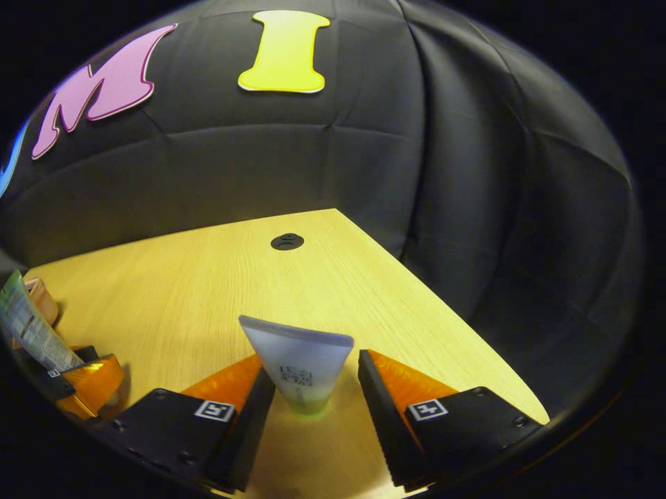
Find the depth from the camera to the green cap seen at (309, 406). Roughly 9.6 cm
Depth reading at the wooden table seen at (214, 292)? Roughly 24.2 cm
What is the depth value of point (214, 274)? Roughly 27.6 cm
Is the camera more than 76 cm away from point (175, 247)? No
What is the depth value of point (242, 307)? Roughly 22.3 cm
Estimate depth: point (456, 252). Roughly 53.4 cm
